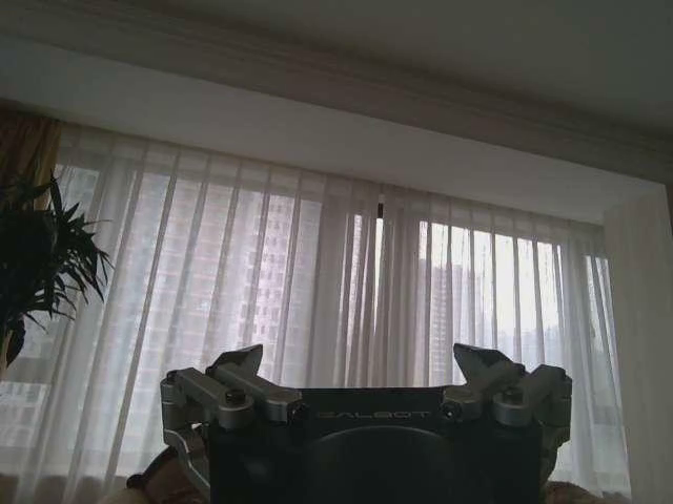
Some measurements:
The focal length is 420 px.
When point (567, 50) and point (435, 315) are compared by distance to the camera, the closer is point (567, 50).
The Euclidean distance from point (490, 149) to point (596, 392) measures 2.0 m.
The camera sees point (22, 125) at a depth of 2.2 m.
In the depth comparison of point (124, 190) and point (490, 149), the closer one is point (490, 149).
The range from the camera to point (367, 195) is 2.8 m.
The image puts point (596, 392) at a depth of 2.9 m.
